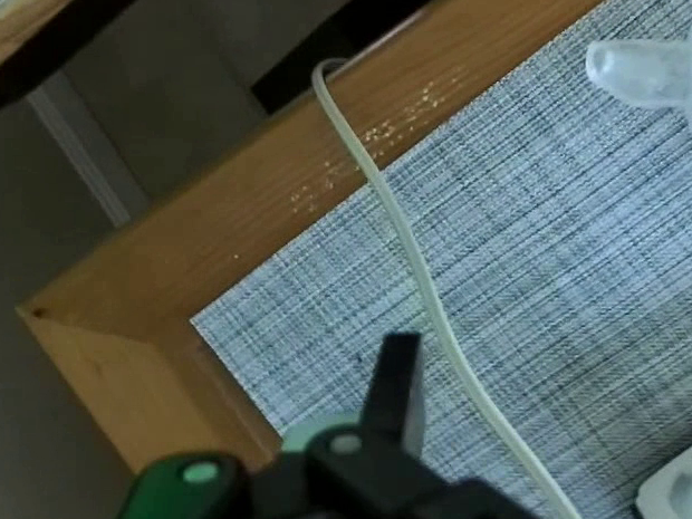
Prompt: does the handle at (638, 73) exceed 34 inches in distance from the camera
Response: nope

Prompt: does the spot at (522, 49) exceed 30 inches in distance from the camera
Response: nope

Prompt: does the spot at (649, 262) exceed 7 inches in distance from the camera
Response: yep

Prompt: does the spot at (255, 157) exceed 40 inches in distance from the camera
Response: nope

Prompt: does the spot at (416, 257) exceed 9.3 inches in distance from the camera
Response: yep

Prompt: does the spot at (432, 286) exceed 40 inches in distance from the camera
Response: nope

